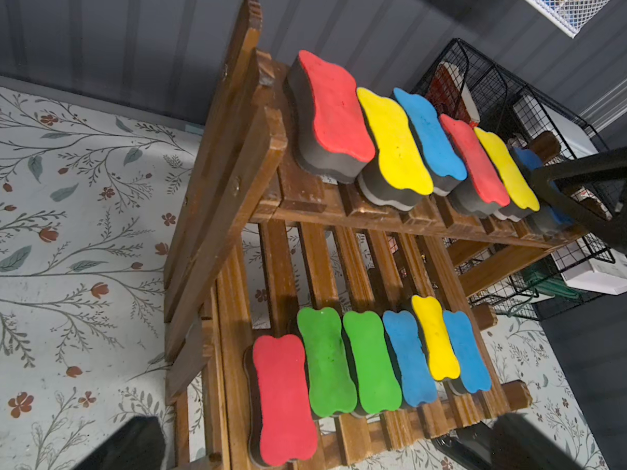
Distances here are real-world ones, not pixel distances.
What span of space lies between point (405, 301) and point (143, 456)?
10.25 inches

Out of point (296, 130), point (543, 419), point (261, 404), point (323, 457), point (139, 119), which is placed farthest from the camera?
point (543, 419)

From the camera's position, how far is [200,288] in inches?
9.04

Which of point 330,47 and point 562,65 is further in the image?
point 562,65

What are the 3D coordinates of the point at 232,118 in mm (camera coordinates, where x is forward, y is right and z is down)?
(190, -44, -59)

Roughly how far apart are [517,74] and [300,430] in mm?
636

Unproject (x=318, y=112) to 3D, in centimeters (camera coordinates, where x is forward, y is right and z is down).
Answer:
(16.5, 0.3, -5.4)

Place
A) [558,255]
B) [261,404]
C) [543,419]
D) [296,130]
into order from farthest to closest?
[543,419], [558,255], [261,404], [296,130]

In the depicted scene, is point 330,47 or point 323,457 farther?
point 330,47

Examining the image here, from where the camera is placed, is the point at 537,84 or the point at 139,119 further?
the point at 537,84

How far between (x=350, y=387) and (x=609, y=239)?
191 millimetres

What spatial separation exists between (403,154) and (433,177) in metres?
0.024

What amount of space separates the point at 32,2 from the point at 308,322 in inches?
17.47

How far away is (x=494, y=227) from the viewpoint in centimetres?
23.5

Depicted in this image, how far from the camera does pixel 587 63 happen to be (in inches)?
23.38

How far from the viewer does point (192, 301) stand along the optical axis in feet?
0.808

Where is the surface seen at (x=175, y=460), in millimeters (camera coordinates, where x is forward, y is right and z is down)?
(314, -123, 189)

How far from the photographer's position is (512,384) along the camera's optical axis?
33.5 cm

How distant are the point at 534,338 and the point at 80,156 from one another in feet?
2.597

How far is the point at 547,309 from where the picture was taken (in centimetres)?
70.5

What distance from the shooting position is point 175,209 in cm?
43.5

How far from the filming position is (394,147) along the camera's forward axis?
0.619ft

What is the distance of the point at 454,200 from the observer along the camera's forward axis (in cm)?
22.3
